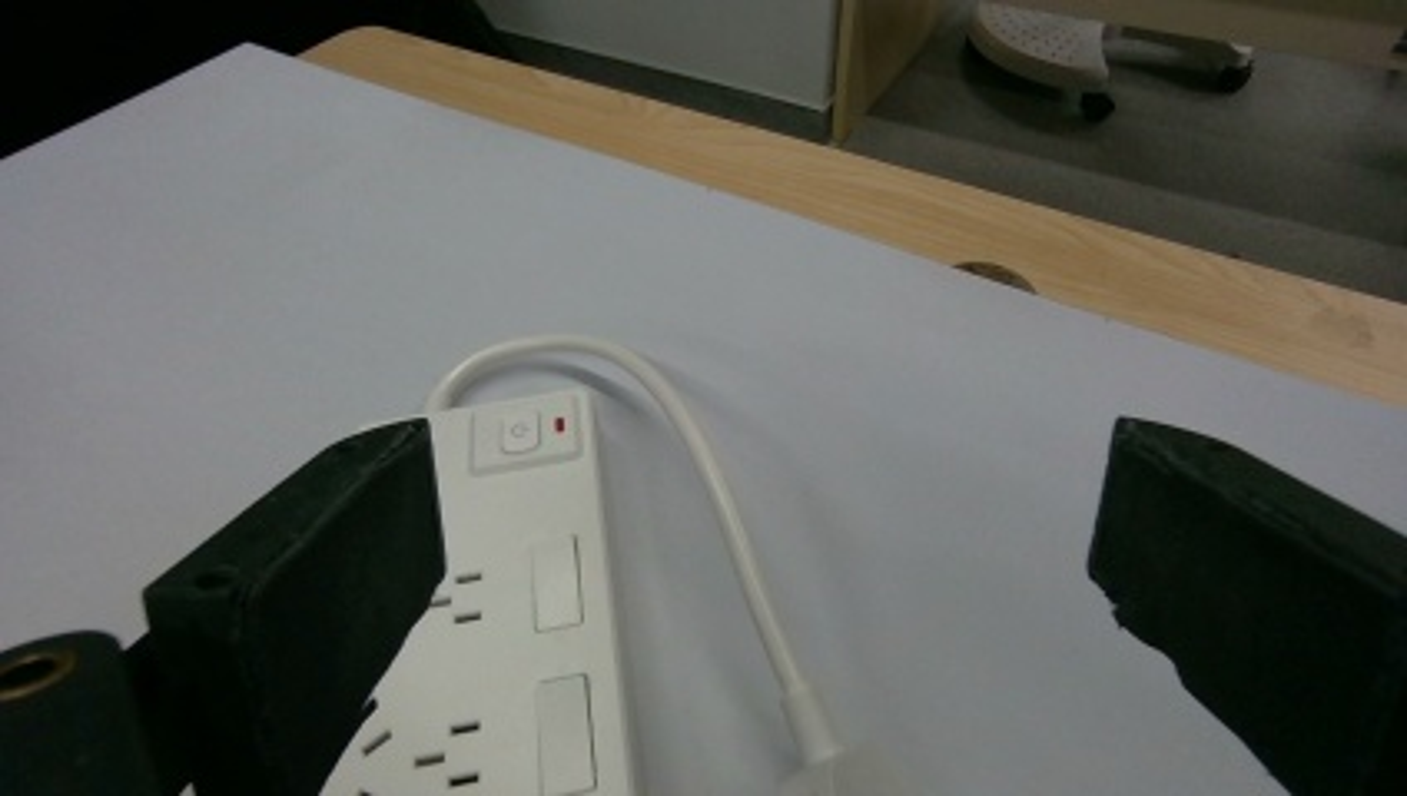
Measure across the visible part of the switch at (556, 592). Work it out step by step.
Real size ≈ 2.6 cm
Edges: (553, 542), (559, 628)
Size in the image = sqrt((559 - 553)^2 + (628 - 542)^2) = 86 px
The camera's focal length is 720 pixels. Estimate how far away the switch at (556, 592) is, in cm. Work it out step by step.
Distance = focal length * real size / size in the image = 720 * 2.6 / 86 = 21.8 cm
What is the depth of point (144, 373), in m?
0.32
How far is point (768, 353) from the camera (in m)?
0.31
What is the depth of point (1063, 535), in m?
0.24
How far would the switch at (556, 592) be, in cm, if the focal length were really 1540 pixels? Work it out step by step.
Distance = focal length * real size / size in the image = 1540 * 2.6 / 86 = 46.6 cm
